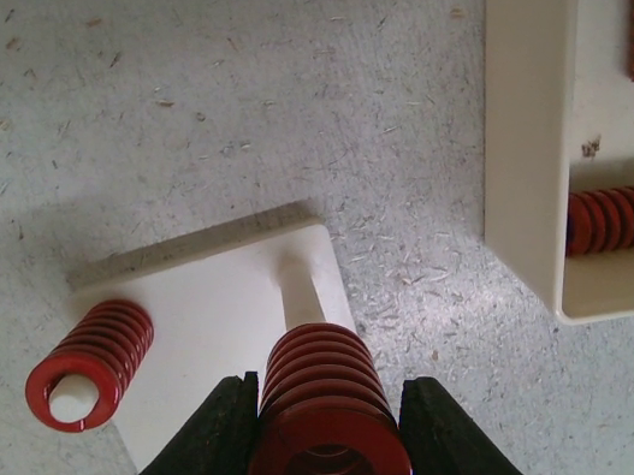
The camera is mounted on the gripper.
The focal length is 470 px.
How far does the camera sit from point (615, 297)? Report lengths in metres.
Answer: approx. 0.175 m
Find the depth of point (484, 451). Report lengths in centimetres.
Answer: approx. 6.1 cm
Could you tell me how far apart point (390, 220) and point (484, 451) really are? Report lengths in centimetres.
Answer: approx. 16.7 cm
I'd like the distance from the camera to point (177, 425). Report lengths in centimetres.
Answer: approx. 22.2 cm
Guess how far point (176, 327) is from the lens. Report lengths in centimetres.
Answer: approx. 21.2 cm
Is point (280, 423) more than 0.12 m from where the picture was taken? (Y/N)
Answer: N
